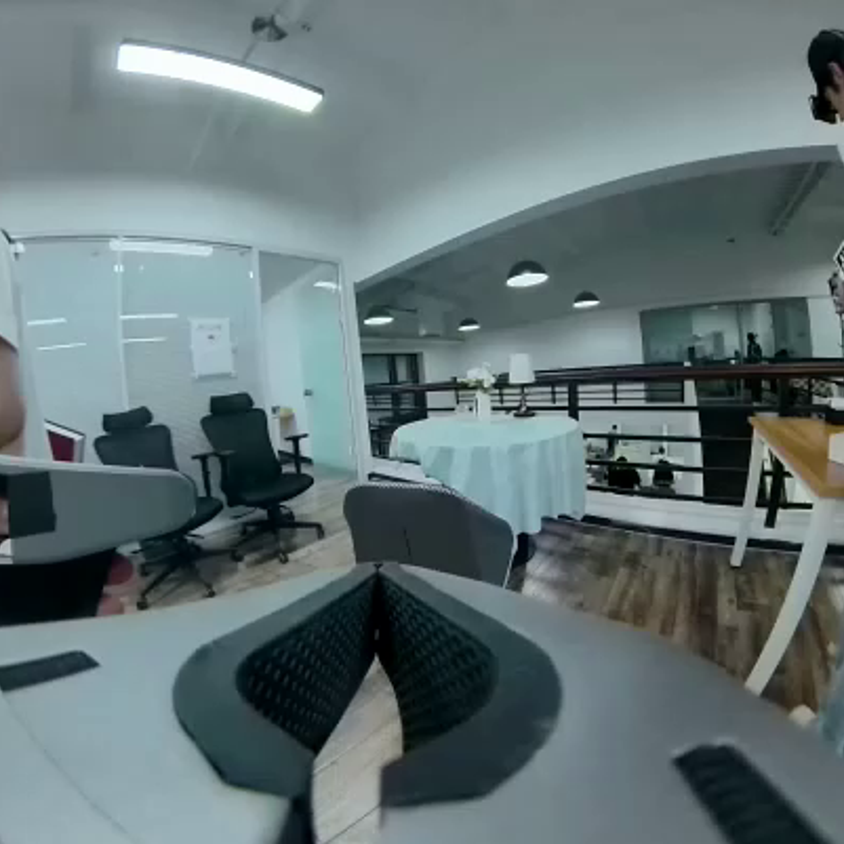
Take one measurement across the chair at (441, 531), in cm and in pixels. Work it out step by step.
Physical size ≈ 40.5 cm
Edge pixels: (345, 516), (511, 543)
Size in pixels = sqrt((511 - 345)^2 + (543 - 516)^2) = 168 px
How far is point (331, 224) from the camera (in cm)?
300.4
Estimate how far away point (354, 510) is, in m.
0.758
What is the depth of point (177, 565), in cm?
157.4
